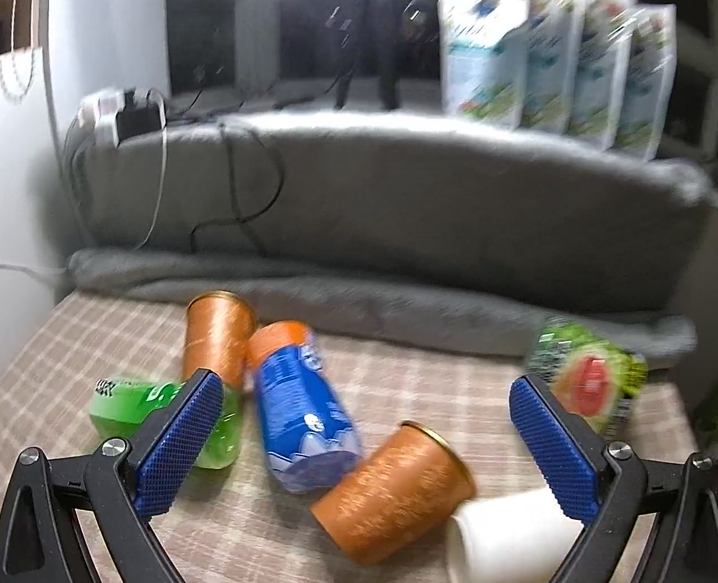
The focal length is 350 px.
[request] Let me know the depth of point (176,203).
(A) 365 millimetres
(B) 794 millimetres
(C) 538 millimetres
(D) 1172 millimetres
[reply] (A)
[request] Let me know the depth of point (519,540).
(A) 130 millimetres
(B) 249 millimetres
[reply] (A)
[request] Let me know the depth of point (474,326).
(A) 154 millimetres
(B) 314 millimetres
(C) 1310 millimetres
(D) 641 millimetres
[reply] (B)
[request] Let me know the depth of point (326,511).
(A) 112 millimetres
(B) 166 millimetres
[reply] (B)
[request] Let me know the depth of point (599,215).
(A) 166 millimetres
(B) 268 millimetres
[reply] (B)
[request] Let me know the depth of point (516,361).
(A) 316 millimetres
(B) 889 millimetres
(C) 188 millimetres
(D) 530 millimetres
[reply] (A)
